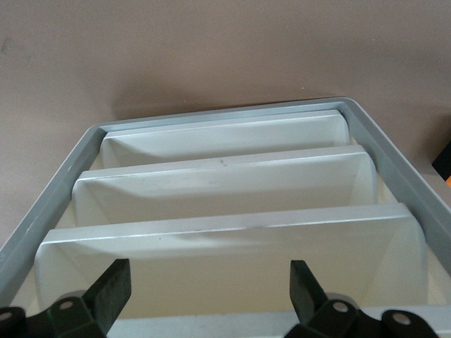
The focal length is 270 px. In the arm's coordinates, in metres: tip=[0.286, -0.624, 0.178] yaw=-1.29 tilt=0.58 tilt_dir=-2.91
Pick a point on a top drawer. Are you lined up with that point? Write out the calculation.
Top drawer: pixel (211, 325)
Going straight down, the gripper lands at: (213, 238)
Error right in the picture: about 0.003 m
Error up in the picture: about 0.011 m (measured parallel to the ground, though from here the point appears below the landing spot)
Picture right, in the arm's axes = (cos(yaw), sin(yaw)) = (cos(-1.29), sin(-1.29)) = (0.277, -0.961)
Picture up, in the arm's axes = (-sin(yaw), cos(yaw)) = (0.961, 0.277)
Move = error right * picture right + error up * picture up = 0.003 * (0.277, -0.961) + 0.011 * (0.961, 0.277) = (0.011, 0.000) m
New position = tip + move = (0.286, -0.624) + (0.011, 0.000) = (0.297, -0.624) m
Distance to move = sqrt(0.011^2 + 0.000^2) = 0.011 m
Lined up (within 0.02 m)? 0.011 < 0.02, so yes
